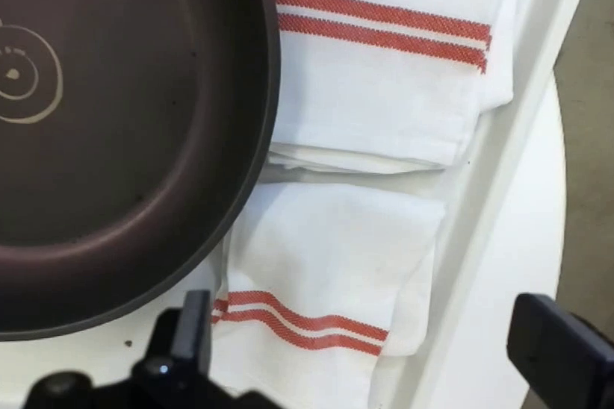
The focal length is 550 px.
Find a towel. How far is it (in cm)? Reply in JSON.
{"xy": [329, 240], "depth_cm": 37.6}
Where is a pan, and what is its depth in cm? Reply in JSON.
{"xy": [27, 119], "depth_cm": 35.5}
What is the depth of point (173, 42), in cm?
35.0
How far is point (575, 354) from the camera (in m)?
0.131
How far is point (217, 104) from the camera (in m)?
0.359
